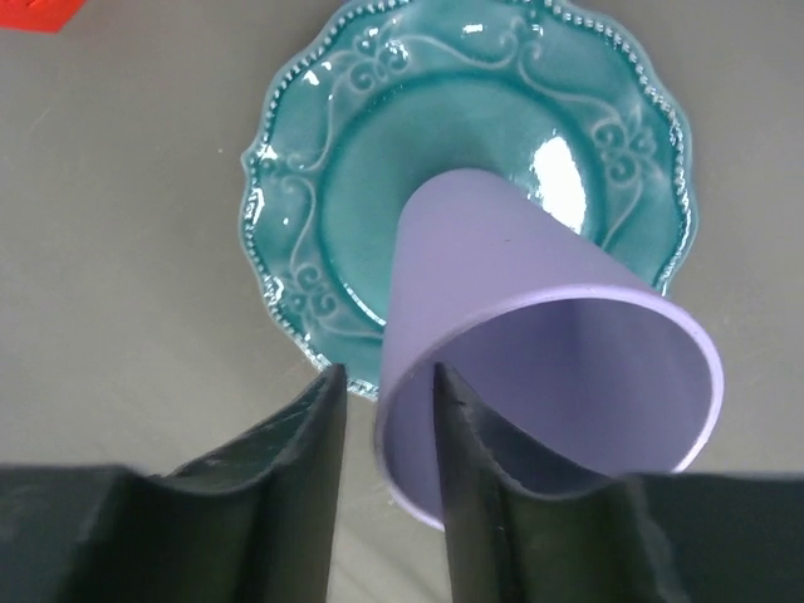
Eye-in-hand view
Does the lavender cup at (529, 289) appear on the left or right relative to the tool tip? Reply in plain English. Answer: Relative to the gripper, the lavender cup at (529, 289) is on the right.
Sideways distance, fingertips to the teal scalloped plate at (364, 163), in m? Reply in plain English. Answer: The TCP must translate sideways to align with the teal scalloped plate at (364, 163), by 0.013 m left.
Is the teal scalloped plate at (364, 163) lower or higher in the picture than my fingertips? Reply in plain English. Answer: In the picture, the teal scalloped plate at (364, 163) appears higher than the fingertips.
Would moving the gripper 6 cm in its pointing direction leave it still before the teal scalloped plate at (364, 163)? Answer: Yes.
